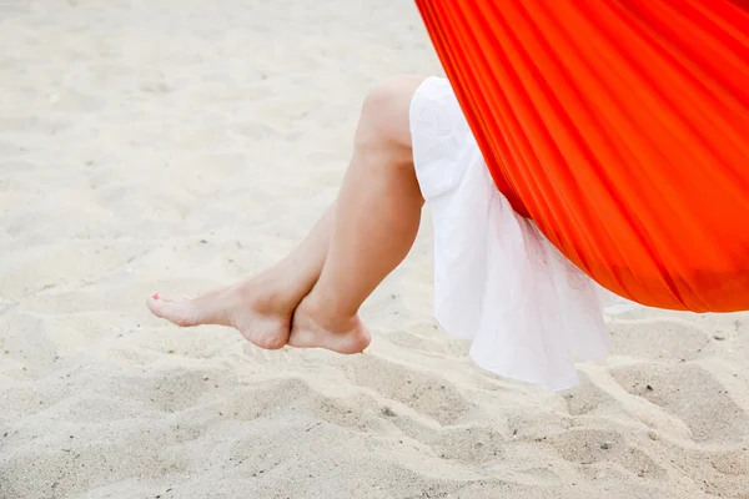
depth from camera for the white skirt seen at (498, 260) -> Approx. 2.04 m
